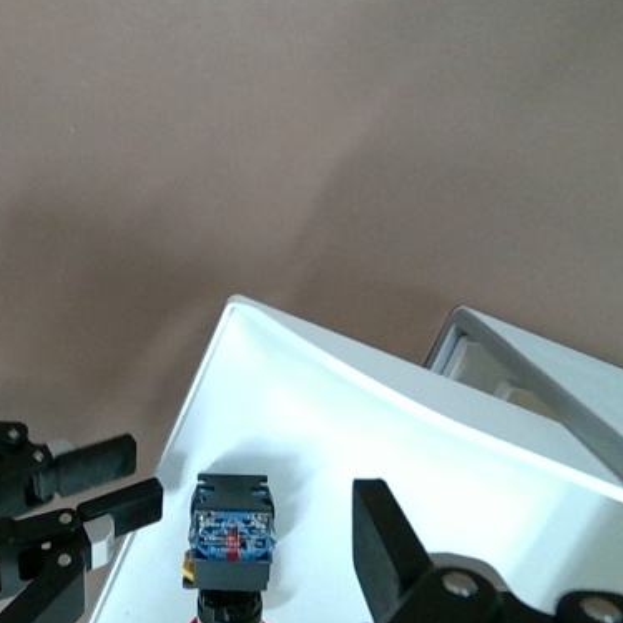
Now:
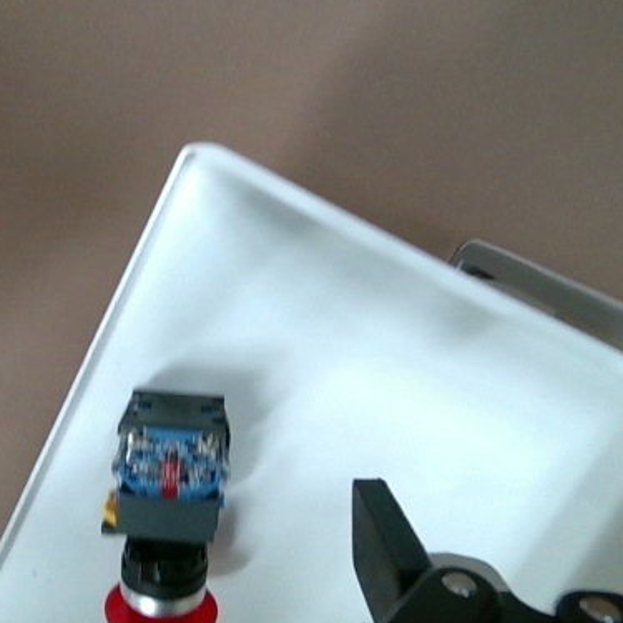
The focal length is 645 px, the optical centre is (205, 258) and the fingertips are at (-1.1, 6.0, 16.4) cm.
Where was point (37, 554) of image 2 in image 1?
[129, 599]
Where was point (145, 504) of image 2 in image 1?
[214, 565]
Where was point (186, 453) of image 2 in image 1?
[243, 527]
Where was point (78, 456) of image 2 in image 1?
[160, 524]
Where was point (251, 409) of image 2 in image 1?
[289, 483]
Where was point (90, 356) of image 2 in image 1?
[166, 453]
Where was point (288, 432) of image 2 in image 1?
[317, 499]
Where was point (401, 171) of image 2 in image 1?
[398, 251]
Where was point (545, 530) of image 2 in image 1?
[520, 563]
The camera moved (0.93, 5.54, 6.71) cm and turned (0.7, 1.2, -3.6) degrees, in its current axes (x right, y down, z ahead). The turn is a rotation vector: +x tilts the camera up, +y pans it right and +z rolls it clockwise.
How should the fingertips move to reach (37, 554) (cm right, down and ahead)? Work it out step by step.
In image 1: (129, 599)
Lens distortion: small
Without the rotation = (129, 599) rotated by (-0.7, -1.2, 3.6) degrees = (93, 604)
Parallax in x = 93 - 37 = 56 px
Pixels from centre = 93 - 205 = -112 px
Depth = (focal length * move right - pixels from centre * move ahead) / parallax = (645 * 0.93 - (-112) * 6.71) / 56 = (599.85 - (-751.52)) / 56 = 1351.37 / 56 = 24.1 cm
Right of the camera = (x - centre x) * depth / focal length = (37 - 205) * 24.1 / 645 = -6.3 cm
Down from the camera = (y - centre y) * depth / focal length = (554 - 258) * 24.1 / 645 = 11.1 cm
From the fingertips = (right, down, depth) - fingertips = (-6.3, 11.1, 24.1) - (-1.1, 6.0, 16.4) = (-5.2, 5.1, 7.7) cm
Between the fingers? no
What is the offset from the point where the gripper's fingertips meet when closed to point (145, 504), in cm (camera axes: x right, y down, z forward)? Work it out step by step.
In image 1: (214, 565)
Lens distortion: small
Without the rotation = (214, 565) rotated by (-0.7, -1.2, 3.6) degrees = (181, 574)
Parallax in y = 574 - 504 = 70 px
Pixels from centre = 574 - 258 = 316 px
Depth = (focal length * move down - pixels from centre * move ahead) / parallax = (645 * 5.54 - 316 * 6.71) / 70 = (3573.3 - 2120.36) / 70 = 1452.94 / 70 = 20.8 cm
Right of the camera = (x - centre x) * depth / focal length = (145 - 205) * 20.8 / 645 = -1.9 cm
Down from the camera = (y - centre y) * depth / focal length = (504 - 258) * 20.8 / 645 = 7.9 cm
From the fingertips = (right, down, depth) - fingertips = (-1.9, 7.9, 20.8) - (-1.1, 6.0, 16.4) = (-0.8, 1.9, 4.4) cm
Between the fingers? no
